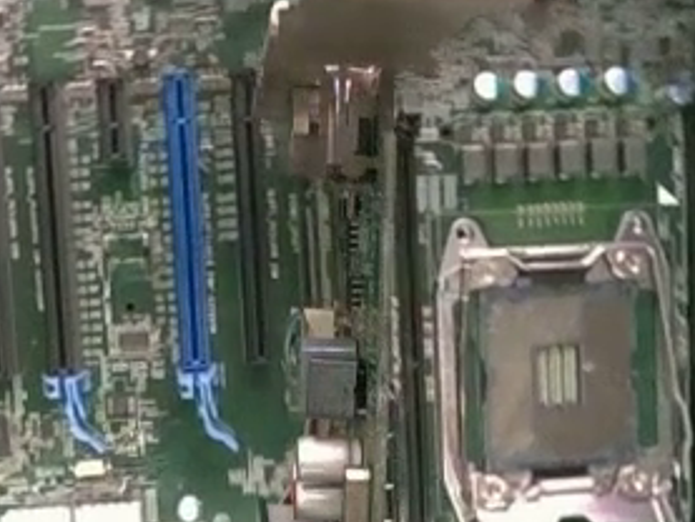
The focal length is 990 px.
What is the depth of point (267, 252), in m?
0.312
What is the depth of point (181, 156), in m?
0.302
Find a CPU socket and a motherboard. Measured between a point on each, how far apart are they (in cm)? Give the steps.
CPU socket: pixel (560, 407), depth ≈ 31.9 cm
Motherboard: pixel (99, 282), depth ≈ 31.3 cm
Difference across the image ≈ 15.3 cm
Depth difference = 31.9 - 31.3 = 0.6 cm
Straight-line distance = sqrt(difference across the image^2 + depth difference^2) = sqrt(15.3^2 + 0.6^2) = 15.3 cm
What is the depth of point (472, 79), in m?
0.306
